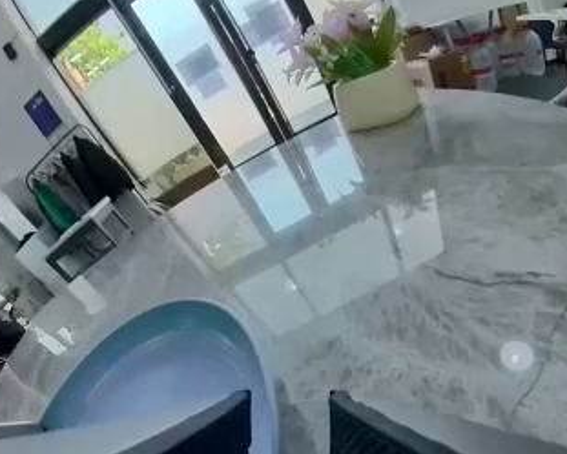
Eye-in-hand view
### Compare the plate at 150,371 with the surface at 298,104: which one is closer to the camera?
The plate at 150,371

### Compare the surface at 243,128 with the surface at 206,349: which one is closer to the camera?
The surface at 206,349

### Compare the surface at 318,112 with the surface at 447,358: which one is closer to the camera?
The surface at 447,358

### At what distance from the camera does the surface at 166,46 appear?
256 cm

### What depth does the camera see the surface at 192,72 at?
272 cm

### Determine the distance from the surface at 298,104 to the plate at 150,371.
324 cm

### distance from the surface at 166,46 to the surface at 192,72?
39 cm

